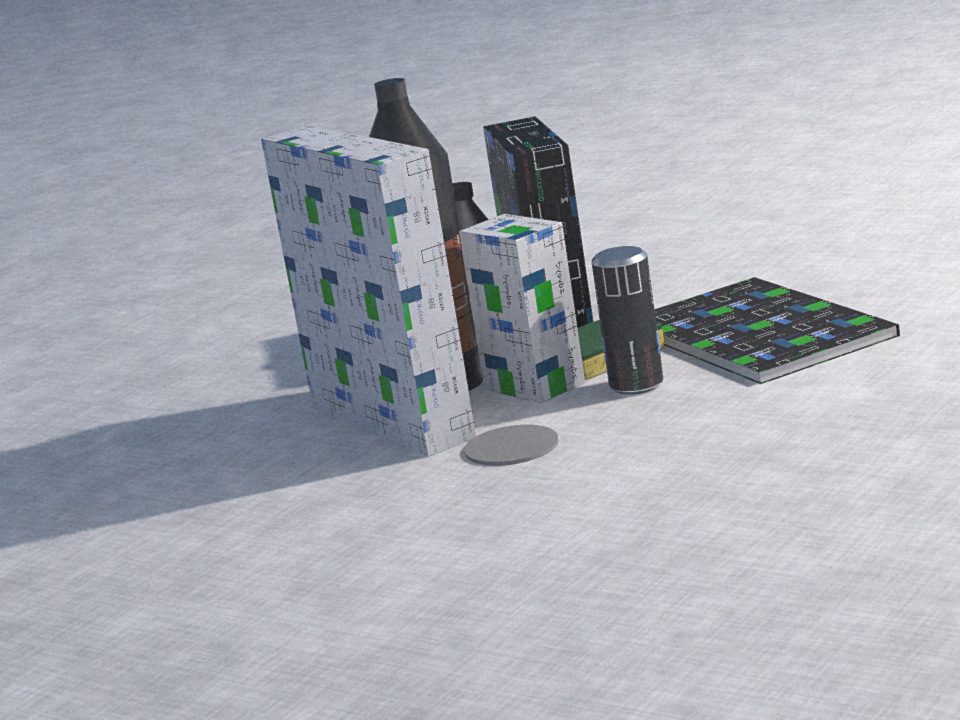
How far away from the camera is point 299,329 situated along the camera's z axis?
2.028 m

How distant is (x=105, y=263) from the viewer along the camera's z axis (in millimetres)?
2716

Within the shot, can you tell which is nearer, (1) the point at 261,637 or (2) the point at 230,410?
(1) the point at 261,637

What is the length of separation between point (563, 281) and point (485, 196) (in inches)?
31.20

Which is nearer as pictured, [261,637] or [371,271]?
[261,637]

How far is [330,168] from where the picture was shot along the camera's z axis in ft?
6.133

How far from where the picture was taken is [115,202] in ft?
9.971

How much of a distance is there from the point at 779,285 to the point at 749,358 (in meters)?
0.216

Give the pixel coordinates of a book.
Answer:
[767,329]

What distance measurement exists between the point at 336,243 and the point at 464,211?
261mm

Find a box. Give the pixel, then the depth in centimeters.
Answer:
[522, 307], 194.3 centimeters

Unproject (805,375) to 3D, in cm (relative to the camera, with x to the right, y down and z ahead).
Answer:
(30.6, 1.5, 193.4)

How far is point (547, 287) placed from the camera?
1.953 metres

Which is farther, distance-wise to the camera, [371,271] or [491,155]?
[491,155]

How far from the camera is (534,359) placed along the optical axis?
6.416 ft

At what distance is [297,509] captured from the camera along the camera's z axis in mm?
1815

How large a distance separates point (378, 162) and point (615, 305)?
0.910 feet

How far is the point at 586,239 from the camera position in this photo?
2.475m

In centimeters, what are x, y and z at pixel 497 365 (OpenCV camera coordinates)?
(1.7, 0.5, 200.2)
